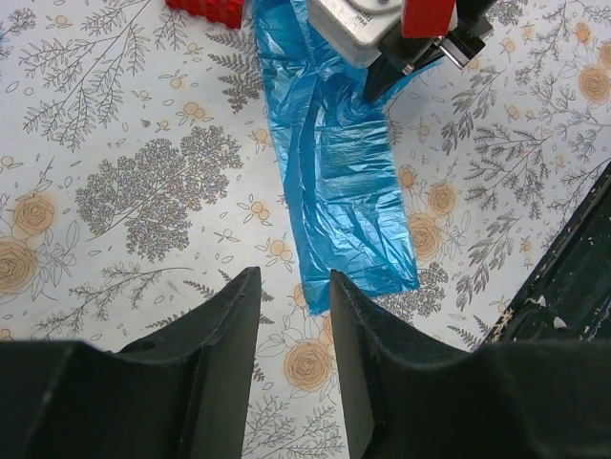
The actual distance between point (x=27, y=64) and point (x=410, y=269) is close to 34.5 centimeters.
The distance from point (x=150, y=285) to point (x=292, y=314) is 11.4 centimeters.
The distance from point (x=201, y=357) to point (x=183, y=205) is 24.8 centimeters.
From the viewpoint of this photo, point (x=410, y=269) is 32.5 centimeters away.
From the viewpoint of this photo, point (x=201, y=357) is 6.3 centimeters away.
